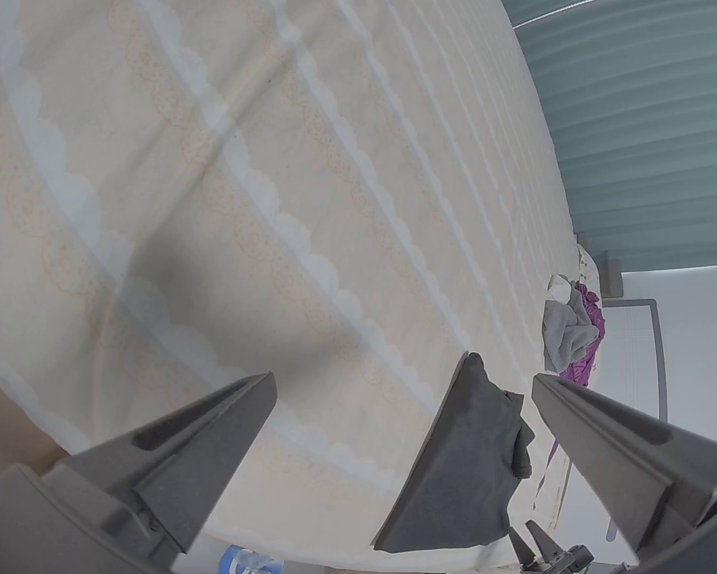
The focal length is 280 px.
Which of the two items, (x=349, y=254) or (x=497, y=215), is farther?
(x=497, y=215)

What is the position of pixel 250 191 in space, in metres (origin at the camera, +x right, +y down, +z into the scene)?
(-0.056, -0.047, 0.135)

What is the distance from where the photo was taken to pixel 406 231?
0.219 meters

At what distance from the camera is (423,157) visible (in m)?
0.235

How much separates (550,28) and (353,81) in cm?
150.2

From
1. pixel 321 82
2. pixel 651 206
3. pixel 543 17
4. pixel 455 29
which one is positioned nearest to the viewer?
pixel 321 82

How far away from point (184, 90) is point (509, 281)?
1.402 feet

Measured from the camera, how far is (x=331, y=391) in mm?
169

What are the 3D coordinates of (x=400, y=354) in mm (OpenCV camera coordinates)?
(31, 52, 212)

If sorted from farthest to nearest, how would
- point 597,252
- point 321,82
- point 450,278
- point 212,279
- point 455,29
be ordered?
point 597,252 → point 455,29 → point 450,278 → point 321,82 → point 212,279

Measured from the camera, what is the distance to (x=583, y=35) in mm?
693

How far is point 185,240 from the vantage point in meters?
0.115

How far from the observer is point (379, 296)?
0.651ft

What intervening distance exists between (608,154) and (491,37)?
1.177m

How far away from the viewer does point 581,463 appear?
5.9 cm

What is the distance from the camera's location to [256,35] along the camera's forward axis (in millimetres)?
122

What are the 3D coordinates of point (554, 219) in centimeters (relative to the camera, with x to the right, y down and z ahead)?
(62.6, -20.6, 74.1)

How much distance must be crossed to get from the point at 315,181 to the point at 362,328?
0.099 metres

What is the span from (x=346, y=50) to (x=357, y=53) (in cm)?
1.3

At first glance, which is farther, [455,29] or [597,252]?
[597,252]

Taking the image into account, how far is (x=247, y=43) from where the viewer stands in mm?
119

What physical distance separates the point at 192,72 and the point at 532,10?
5.264ft
